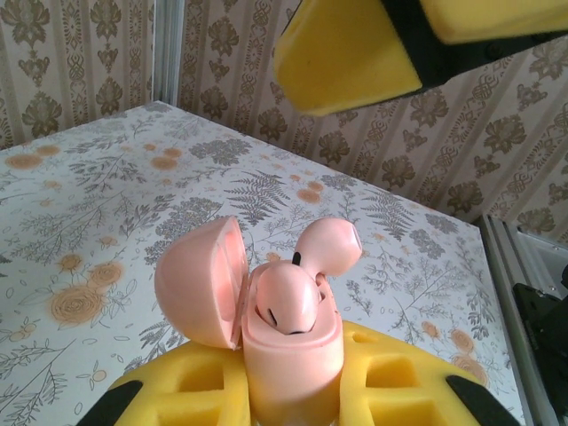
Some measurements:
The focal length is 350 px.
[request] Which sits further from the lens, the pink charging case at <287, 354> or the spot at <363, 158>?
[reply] That's the spot at <363, 158>.
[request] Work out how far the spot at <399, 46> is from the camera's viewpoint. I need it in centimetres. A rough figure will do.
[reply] Estimated at 7 cm.
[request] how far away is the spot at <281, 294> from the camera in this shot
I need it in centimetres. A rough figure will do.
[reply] I'd estimate 7 cm.
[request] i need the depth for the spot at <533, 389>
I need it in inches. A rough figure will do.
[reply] Estimated at 15 in.
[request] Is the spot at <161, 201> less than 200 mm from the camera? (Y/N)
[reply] N.
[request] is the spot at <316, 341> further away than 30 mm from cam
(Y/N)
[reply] Y.
